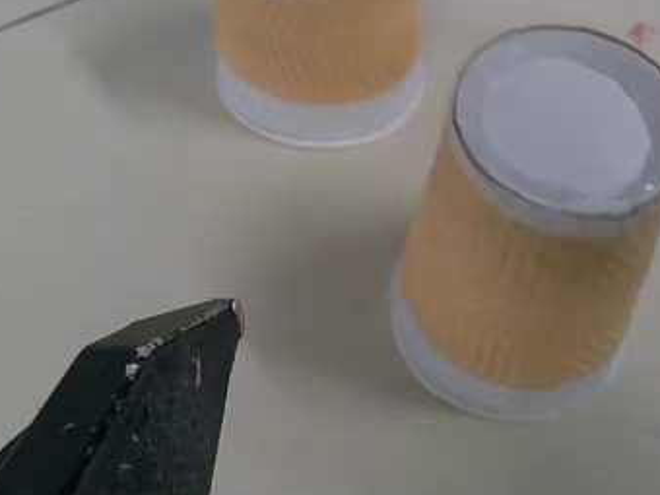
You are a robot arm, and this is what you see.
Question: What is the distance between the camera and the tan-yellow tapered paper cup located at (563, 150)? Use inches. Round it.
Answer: 7 inches

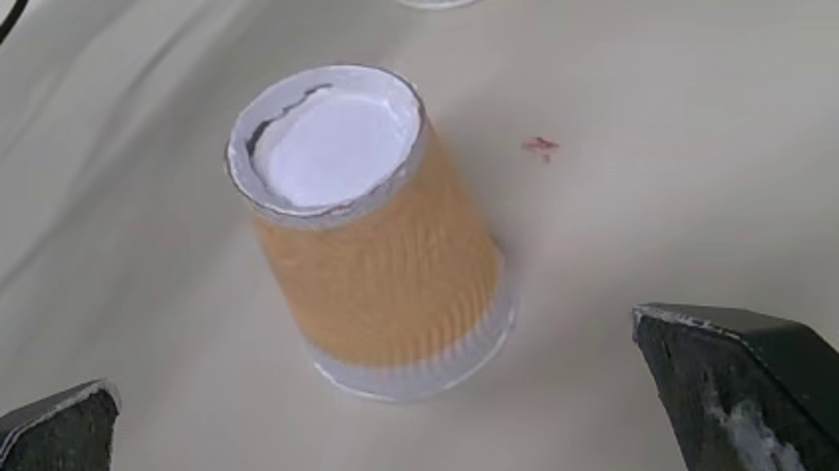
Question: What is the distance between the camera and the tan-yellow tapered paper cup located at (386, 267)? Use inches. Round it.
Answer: 8 inches

